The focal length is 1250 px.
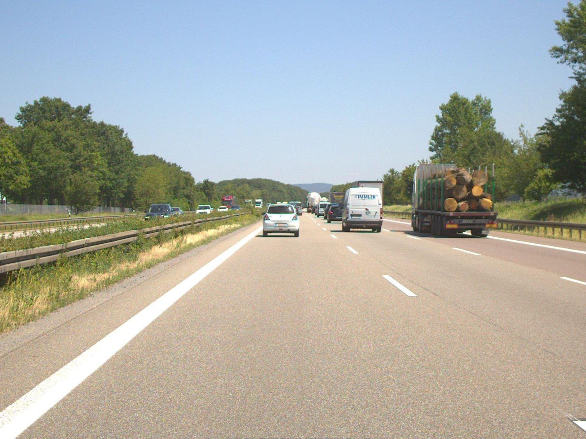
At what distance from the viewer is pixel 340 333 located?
48.8ft

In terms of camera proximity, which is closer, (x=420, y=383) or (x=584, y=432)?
(x=584, y=432)

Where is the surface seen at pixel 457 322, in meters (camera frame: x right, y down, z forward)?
(2.16, 1.35, 16.48)

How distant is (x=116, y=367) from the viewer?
11.7m

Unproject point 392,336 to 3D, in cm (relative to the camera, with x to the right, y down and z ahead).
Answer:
(114, 134, 1442)

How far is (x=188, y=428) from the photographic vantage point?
333 inches

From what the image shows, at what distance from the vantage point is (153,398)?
989 centimetres

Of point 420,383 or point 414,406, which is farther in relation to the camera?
point 420,383

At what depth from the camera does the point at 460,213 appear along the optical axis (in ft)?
190

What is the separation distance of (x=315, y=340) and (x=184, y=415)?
5.21 meters

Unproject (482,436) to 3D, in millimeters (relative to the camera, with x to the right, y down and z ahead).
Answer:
(1260, 1435, 8324)

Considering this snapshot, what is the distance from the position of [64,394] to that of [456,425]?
3447 mm

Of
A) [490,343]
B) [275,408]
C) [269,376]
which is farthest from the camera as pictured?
[490,343]

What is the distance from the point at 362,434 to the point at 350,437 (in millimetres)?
330

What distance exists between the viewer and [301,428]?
8.58 metres

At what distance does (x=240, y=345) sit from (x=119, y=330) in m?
2.06

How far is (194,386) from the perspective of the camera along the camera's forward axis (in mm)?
10436

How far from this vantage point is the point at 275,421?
8889mm

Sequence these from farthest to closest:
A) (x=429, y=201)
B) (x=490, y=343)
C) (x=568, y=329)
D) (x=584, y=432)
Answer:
1. (x=429, y=201)
2. (x=568, y=329)
3. (x=490, y=343)
4. (x=584, y=432)

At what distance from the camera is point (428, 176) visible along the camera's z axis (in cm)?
7155

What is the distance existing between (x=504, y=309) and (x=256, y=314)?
3.78 m

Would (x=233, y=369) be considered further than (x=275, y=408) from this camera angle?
Yes

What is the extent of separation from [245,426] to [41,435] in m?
1.38
